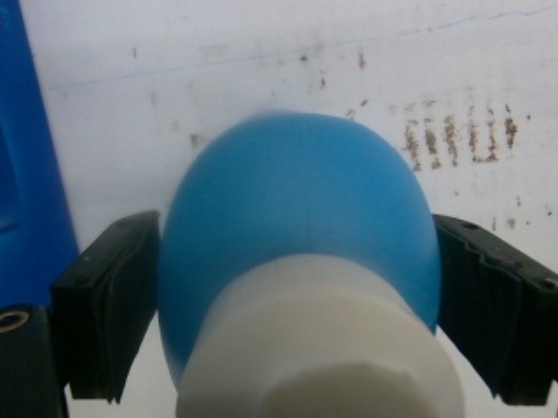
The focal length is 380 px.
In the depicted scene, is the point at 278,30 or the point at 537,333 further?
the point at 278,30

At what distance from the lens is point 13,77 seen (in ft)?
0.596

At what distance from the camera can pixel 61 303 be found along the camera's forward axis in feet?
0.215

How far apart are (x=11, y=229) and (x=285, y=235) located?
159 mm

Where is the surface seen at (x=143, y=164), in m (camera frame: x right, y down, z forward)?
(-0.081, -0.026, 0.220)

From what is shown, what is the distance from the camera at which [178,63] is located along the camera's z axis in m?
0.208

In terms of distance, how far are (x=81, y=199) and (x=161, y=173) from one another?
0.053m

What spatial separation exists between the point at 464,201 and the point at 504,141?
40mm

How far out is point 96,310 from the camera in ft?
0.219

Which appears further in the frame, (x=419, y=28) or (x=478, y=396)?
(x=478, y=396)

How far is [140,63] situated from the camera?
0.679 ft

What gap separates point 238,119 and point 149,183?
6.6 centimetres

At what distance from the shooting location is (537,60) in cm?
21.7

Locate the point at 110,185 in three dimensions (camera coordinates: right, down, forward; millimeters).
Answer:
(-102, -14, 221)

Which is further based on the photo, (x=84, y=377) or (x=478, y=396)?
(x=478, y=396)

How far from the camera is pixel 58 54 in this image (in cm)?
20.4

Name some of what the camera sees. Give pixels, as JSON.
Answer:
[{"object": "blue bottle", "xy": [300, 183]}, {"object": "white cap", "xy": [316, 349]}]

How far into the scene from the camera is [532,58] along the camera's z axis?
0.217 metres
